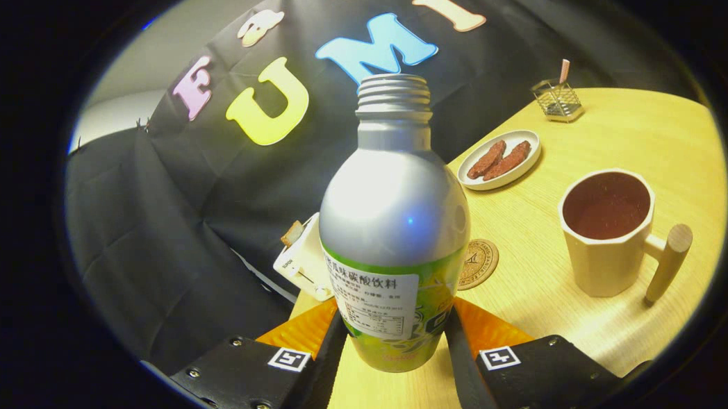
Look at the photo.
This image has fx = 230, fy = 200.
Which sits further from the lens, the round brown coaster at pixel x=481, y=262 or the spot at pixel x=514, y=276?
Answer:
round brown coaster at pixel x=481, y=262
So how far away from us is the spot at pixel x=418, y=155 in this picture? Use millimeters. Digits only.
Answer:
79
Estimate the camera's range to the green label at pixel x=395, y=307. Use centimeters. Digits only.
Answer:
8.4
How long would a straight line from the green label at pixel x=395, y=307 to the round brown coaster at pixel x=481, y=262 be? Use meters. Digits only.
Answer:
0.236
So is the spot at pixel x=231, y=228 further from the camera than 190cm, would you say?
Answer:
Nope.
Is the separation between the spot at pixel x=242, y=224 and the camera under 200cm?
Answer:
Yep.
